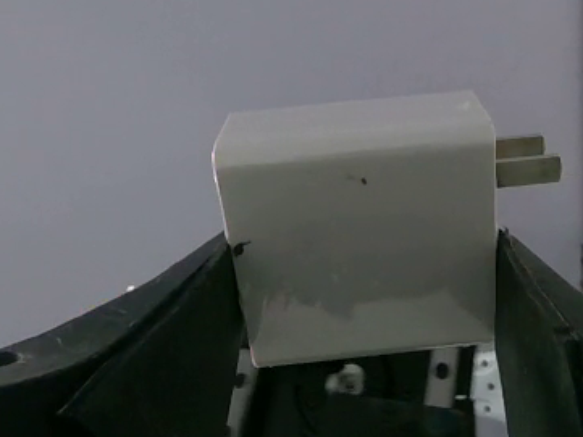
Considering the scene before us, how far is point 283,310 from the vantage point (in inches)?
5.40

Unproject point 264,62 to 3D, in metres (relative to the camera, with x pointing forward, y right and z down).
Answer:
(0.747, -0.031, -0.184)

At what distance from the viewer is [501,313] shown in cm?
13.7

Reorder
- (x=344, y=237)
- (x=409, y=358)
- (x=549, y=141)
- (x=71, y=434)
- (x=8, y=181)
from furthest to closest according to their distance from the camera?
(x=8, y=181) → (x=549, y=141) → (x=409, y=358) → (x=344, y=237) → (x=71, y=434)

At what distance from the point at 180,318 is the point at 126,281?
2.294 feet

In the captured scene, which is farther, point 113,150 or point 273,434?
point 113,150

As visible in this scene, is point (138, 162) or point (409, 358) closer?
point (409, 358)

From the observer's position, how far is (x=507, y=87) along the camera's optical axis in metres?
0.73

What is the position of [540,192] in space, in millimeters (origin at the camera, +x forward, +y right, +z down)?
(741, 303, -31)

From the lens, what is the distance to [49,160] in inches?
30.51

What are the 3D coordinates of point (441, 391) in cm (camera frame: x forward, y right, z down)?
(22.9, 5.4, 6.2)

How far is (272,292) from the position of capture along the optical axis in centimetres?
13.5

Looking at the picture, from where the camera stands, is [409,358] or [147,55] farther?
[147,55]

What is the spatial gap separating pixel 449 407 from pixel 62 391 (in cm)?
17.4

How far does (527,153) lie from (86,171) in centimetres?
70.1

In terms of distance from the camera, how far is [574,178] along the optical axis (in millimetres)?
736

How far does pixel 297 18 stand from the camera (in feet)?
2.42

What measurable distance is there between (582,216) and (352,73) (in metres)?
0.33

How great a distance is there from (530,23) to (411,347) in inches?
27.07

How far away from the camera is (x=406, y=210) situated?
12.2cm

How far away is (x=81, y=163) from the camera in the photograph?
2.536ft

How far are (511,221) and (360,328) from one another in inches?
26.06

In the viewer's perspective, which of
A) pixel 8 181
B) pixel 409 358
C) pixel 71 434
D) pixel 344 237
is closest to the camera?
pixel 71 434
